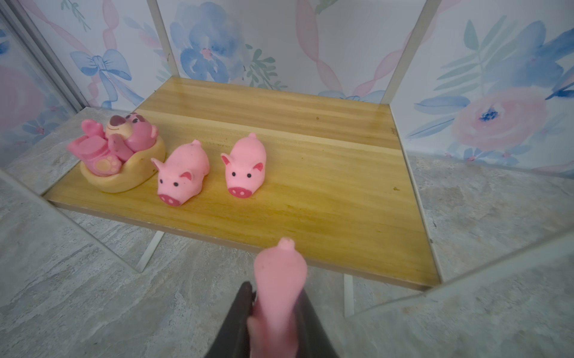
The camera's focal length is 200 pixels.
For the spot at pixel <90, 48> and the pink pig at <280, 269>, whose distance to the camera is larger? Looks like the spot at pixel <90, 48>.
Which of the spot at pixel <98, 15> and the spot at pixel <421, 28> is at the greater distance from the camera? Probably the spot at pixel <98, 15>.
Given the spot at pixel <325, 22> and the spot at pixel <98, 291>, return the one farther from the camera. The spot at pixel <325, 22> is the farther one.
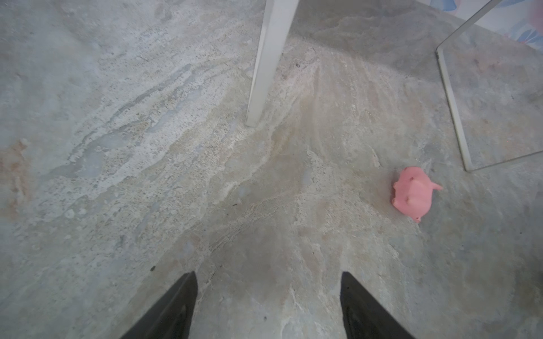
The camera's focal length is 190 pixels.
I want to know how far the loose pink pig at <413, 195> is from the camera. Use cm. Estimated at 18.0 centimeters.
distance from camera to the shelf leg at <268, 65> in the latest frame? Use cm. Looks like 12.4 centimeters.
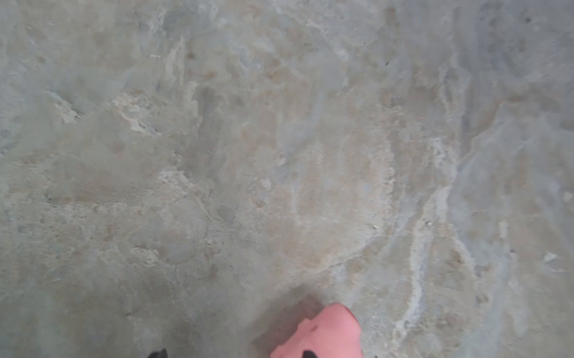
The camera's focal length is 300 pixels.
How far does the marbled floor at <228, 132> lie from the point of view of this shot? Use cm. Somewhere near 17.3 centimeters.
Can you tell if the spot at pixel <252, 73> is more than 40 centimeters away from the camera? no
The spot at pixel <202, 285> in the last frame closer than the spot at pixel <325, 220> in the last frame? yes
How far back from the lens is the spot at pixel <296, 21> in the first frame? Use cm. Approximately 33.9 centimeters.
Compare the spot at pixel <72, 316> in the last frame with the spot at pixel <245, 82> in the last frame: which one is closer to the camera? The spot at pixel <72, 316> in the last frame.
